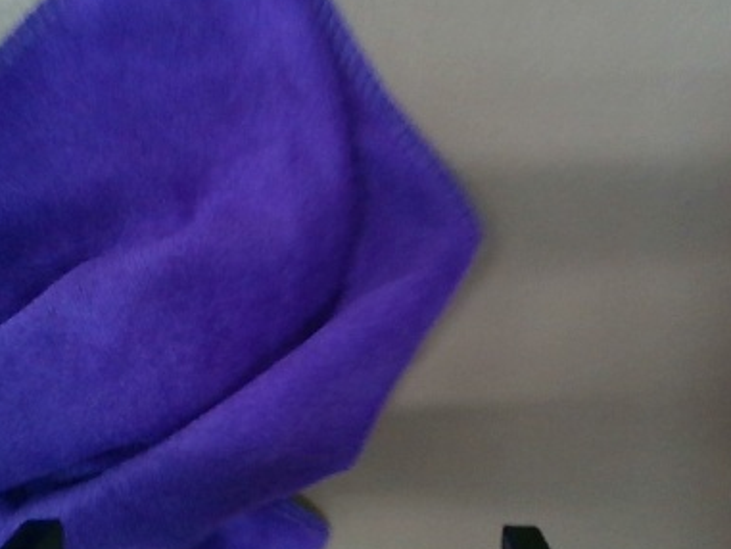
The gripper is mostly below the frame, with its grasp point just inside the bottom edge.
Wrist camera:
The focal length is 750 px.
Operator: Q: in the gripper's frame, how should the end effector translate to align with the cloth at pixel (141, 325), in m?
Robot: Jog 0.042 m to the left and 0.041 m up.
